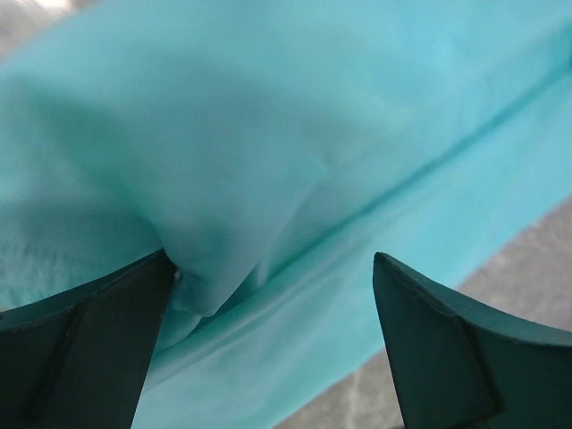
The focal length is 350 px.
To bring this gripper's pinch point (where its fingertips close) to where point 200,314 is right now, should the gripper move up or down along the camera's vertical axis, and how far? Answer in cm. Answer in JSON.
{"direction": "down", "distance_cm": 2.7}

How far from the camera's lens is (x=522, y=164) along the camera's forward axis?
0.254 meters

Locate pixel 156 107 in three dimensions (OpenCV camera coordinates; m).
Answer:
(-0.046, -0.039, 0.124)

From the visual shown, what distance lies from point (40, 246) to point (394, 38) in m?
0.174

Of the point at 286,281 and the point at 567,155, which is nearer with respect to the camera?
the point at 286,281

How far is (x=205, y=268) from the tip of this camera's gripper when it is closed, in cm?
2.9

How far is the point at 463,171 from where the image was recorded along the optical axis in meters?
0.223

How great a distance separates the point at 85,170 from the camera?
12.1 centimetres

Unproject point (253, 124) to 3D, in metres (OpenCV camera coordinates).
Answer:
(-0.013, -0.038, 0.144)

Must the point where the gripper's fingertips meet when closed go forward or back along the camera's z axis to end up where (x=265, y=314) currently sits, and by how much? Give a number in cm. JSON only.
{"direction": "forward", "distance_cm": 3.1}

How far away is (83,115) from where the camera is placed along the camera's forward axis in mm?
115

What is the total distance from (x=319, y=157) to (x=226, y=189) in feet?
0.157

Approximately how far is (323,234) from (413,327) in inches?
3.56

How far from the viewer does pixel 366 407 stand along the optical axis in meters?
0.278

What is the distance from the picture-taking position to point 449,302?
3.54 inches

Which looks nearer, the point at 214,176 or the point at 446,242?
the point at 214,176

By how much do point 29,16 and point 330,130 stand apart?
11.5cm

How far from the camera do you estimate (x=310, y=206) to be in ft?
0.570

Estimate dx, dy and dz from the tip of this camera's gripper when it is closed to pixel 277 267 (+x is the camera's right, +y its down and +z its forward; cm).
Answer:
(0.2, 0.8, 2.8)

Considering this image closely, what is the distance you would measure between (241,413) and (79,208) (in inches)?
6.12

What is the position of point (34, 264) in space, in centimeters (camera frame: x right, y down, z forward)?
(-9.0, 1.7, 12.4)

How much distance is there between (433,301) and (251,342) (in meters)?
0.119

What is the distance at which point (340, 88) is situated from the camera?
158mm

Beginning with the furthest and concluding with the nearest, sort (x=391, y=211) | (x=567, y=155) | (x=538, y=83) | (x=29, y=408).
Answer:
(x=567, y=155) > (x=538, y=83) > (x=391, y=211) > (x=29, y=408)

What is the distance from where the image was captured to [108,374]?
3.84 inches

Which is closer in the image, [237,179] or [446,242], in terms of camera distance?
[237,179]

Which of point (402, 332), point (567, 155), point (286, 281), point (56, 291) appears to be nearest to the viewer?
point (402, 332)
